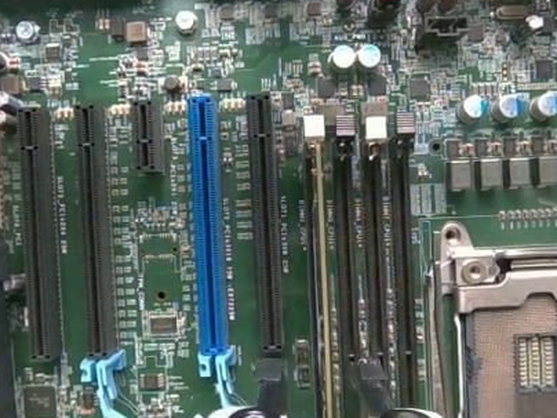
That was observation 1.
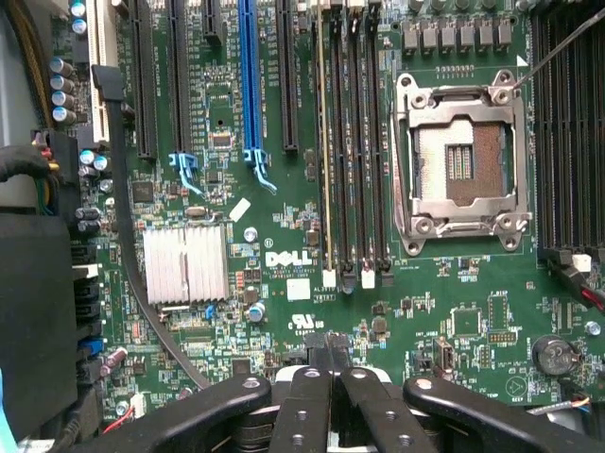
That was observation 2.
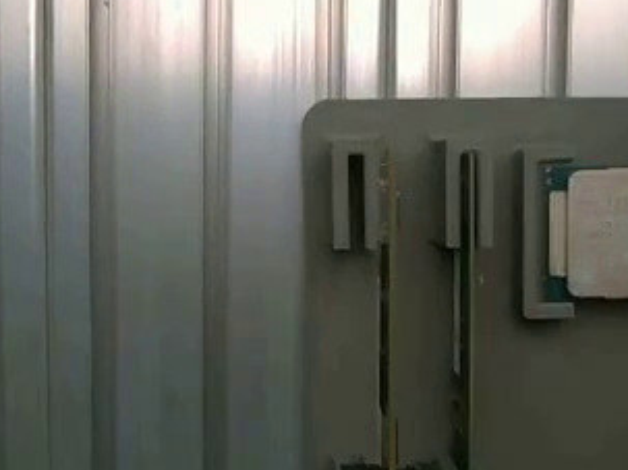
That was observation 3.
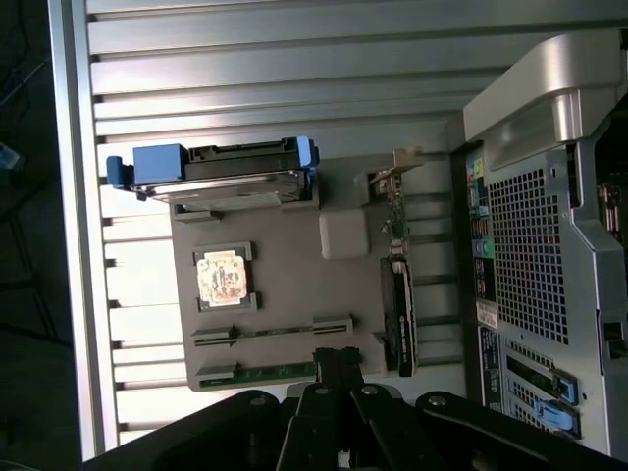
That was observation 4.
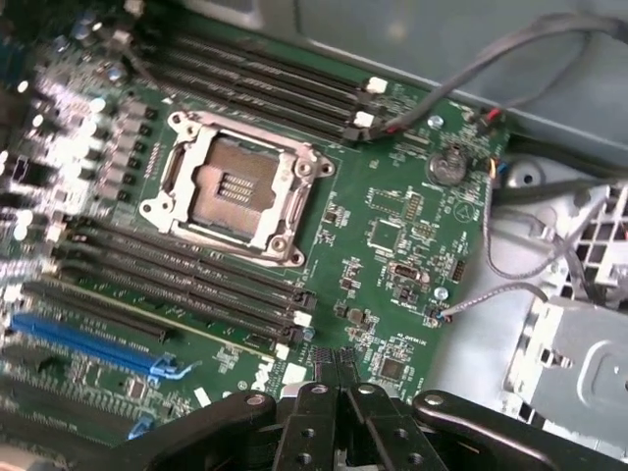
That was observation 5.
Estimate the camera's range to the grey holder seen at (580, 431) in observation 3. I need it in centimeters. 28.8cm.
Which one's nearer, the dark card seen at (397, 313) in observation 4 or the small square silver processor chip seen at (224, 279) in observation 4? The dark card.
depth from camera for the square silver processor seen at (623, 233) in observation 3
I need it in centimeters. 27.1cm.
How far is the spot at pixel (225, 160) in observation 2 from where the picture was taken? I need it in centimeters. 21.5cm.
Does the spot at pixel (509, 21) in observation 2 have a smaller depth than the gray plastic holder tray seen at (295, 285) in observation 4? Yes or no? Yes.
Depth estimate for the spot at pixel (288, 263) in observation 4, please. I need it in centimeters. 36.4cm.
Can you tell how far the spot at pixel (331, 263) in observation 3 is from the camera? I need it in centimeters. 28.6cm.
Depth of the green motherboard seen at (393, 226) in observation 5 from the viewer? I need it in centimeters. 22.9cm.
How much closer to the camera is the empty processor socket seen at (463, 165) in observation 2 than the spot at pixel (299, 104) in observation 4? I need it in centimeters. 16.3cm.
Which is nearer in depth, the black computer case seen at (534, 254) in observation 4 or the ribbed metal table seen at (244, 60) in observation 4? The black computer case.
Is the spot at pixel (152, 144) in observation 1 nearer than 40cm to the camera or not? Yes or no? Yes.
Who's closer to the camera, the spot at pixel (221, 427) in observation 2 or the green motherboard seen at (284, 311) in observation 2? The spot at pixel (221, 427) in observation 2.
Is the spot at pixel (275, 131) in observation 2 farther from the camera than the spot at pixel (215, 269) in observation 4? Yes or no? No.
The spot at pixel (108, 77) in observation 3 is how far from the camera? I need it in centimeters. 28.7cm.
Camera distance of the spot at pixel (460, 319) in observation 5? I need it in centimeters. 24.6cm.
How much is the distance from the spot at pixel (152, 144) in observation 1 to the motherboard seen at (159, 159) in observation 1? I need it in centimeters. 0.6cm.
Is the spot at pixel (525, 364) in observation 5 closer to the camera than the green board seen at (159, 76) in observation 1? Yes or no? Yes.
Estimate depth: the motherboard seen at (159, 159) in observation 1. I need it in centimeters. 19.3cm.
